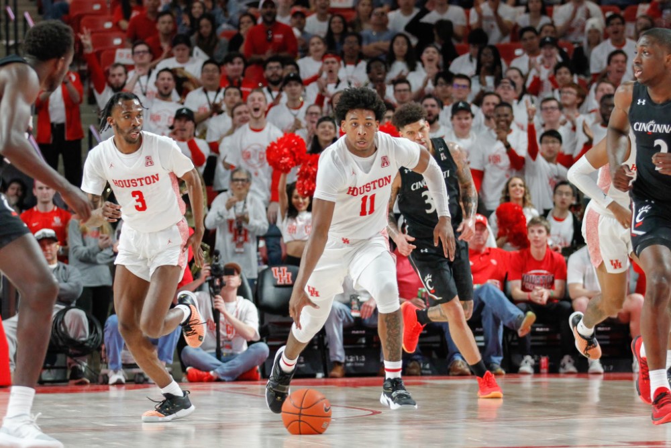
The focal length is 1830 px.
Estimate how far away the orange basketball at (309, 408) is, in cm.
1105.1
